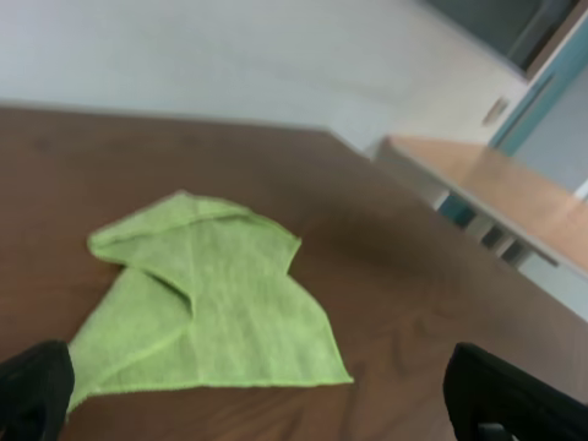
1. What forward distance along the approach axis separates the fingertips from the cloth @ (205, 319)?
22.8 cm
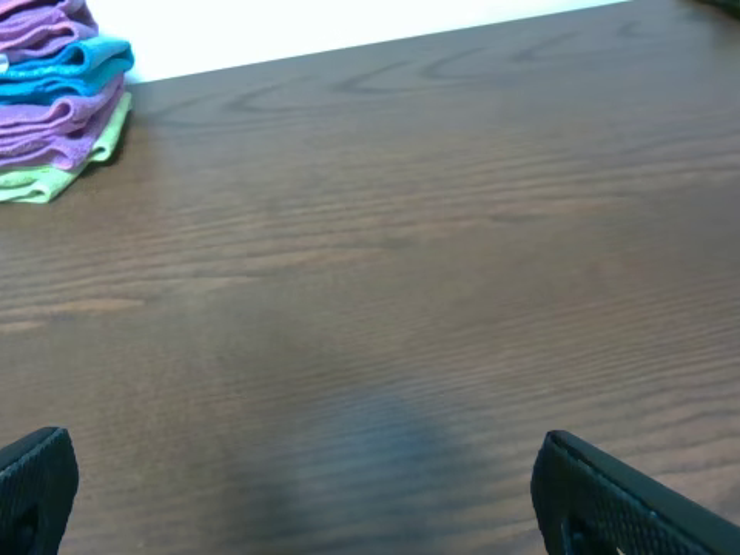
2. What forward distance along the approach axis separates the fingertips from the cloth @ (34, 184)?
32.8 cm
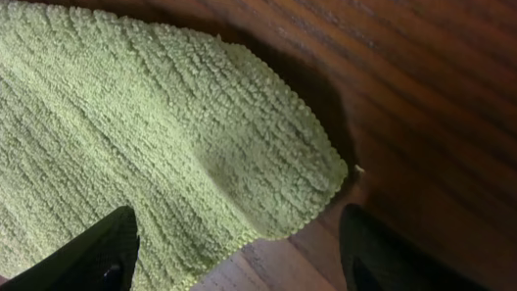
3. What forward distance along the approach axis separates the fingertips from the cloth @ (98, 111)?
4.4 cm
